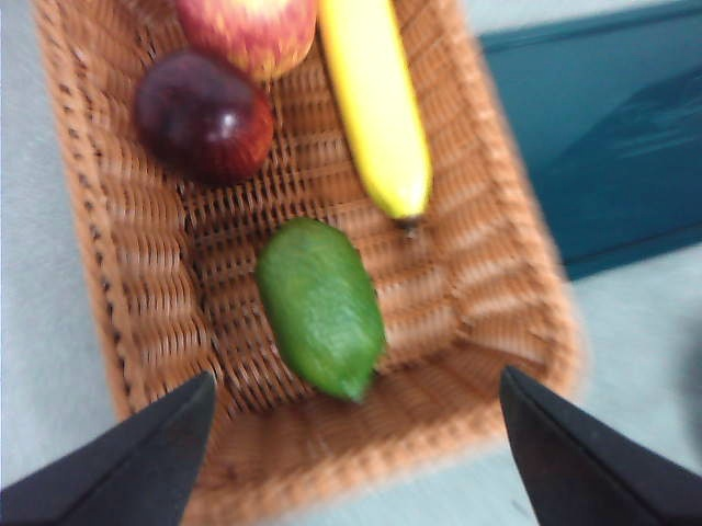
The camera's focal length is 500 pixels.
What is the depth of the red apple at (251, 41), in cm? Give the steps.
Real size ~ 6.0 cm
Endpoints: (191, 41), (313, 41)
Apparent size = 313 - 191 = 122 px
Depth = focal length * real size / apparent size = 500 * 6.0 / 122 = 24.6 cm
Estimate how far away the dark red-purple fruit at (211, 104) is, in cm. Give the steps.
Real size ~ 5.4 cm
Endpoints: (173, 169), (233, 67)
Apparent size = sqrt((233 - 173)**2 + (169 - 67)**2) = 118 px
Depth = focal length * real size / apparent size = 500 * 5.4 / 118 = 22.9 cm
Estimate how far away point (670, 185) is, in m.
0.318
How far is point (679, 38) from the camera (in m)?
0.345
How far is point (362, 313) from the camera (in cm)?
21.9
